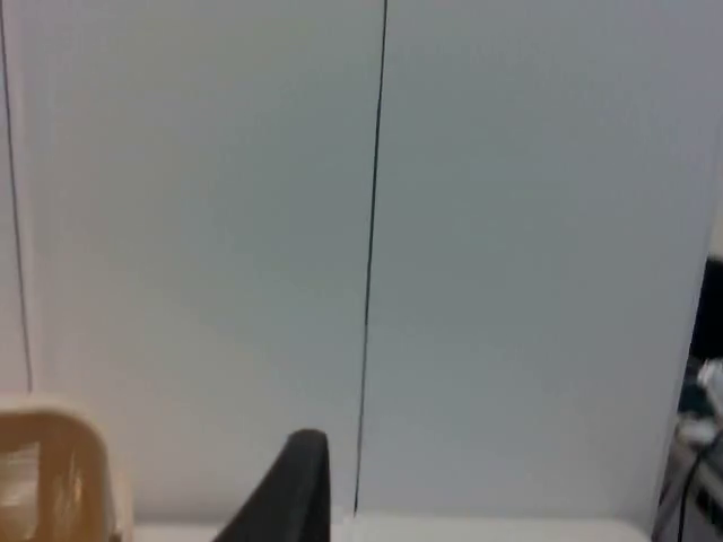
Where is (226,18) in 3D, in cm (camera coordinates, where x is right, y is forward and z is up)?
(-13.8, 71.8, 28.2)

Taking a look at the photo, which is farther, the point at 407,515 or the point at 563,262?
the point at 407,515

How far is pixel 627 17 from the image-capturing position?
0.740 m

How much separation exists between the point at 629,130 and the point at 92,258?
0.623m

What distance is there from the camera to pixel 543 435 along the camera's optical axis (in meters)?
0.894

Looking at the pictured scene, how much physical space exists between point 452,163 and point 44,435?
0.498 metres

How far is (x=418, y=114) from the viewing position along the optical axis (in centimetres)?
75.7

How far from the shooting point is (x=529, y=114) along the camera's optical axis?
76.5cm

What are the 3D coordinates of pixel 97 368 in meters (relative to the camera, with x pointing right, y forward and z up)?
(-0.314, 0.831, -0.094)

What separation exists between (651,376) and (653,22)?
0.421m

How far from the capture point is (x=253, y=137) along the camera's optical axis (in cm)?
75.6

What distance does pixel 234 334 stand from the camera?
0.827 metres

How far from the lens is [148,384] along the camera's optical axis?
84.2 centimetres

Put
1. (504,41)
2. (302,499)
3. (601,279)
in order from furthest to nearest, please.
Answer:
(601,279), (504,41), (302,499)

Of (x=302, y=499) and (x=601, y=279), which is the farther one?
(x=601, y=279)

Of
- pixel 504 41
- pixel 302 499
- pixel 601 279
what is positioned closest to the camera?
pixel 302 499

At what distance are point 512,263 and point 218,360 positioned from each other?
0.372 metres

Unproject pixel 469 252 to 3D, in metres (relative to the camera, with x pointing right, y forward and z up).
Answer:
(0.128, 0.810, 0.045)

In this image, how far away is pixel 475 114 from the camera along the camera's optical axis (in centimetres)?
76.1

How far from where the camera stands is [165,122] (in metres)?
0.746

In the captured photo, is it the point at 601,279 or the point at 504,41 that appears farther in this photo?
the point at 601,279

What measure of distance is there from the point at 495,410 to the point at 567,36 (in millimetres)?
449

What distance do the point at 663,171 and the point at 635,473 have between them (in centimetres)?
40.0
